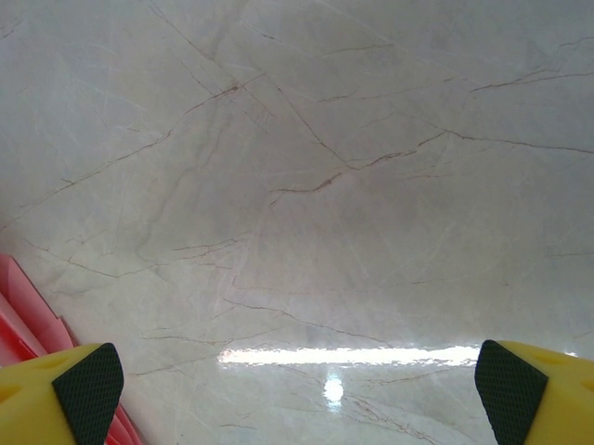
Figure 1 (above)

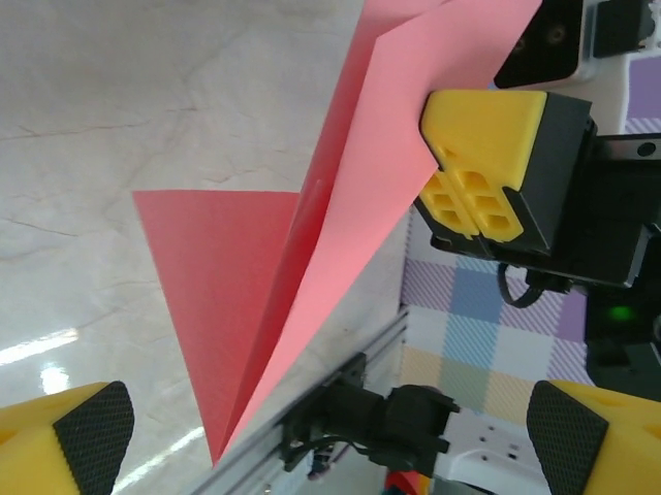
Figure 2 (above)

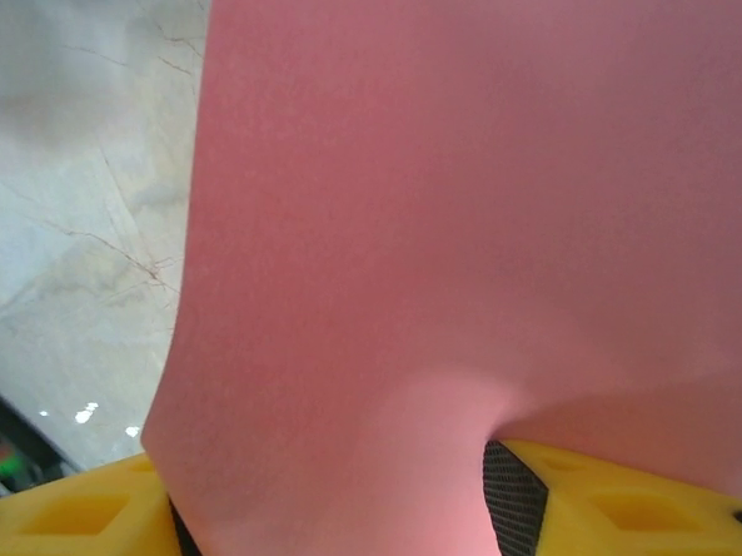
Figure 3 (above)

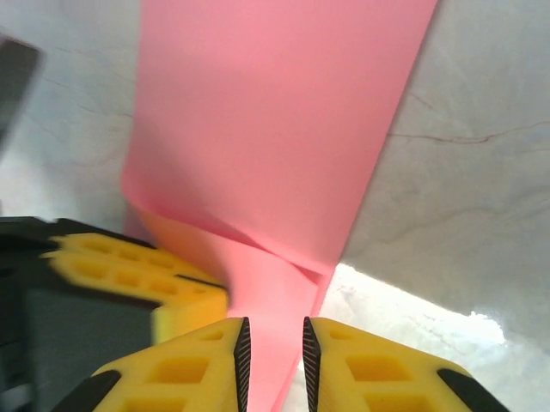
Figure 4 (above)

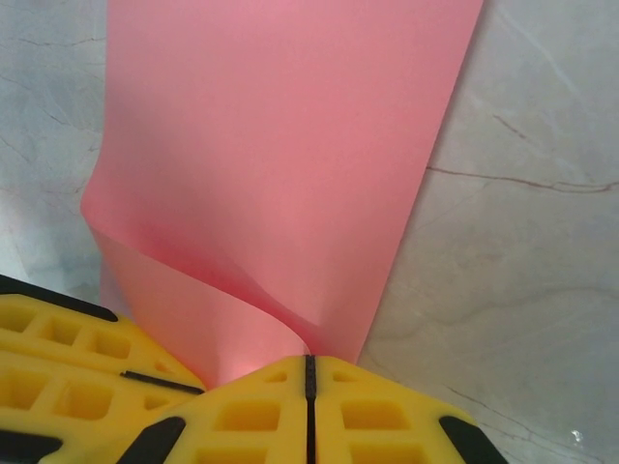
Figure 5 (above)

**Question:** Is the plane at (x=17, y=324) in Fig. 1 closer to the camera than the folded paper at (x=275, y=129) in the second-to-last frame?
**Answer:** no

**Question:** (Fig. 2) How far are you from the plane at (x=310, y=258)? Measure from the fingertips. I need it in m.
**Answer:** approx. 0.038 metres

